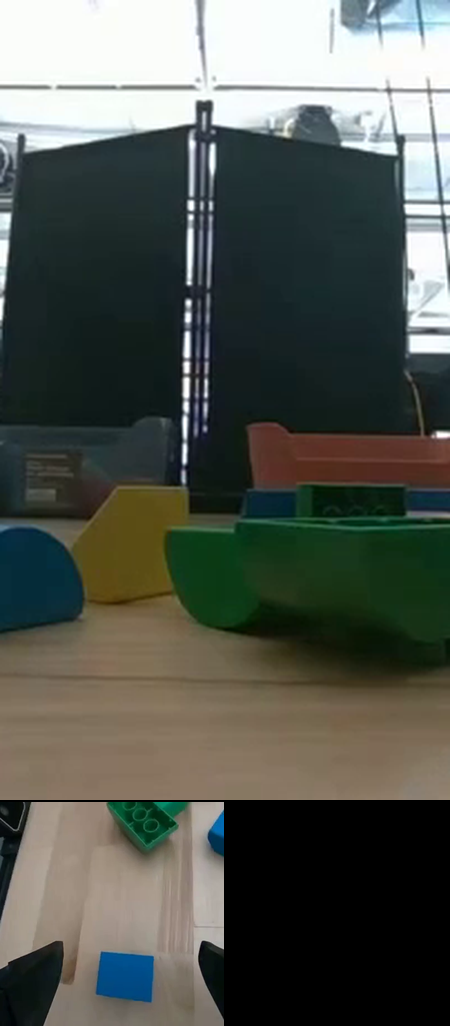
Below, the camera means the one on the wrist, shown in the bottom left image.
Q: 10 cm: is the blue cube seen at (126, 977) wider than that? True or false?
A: false
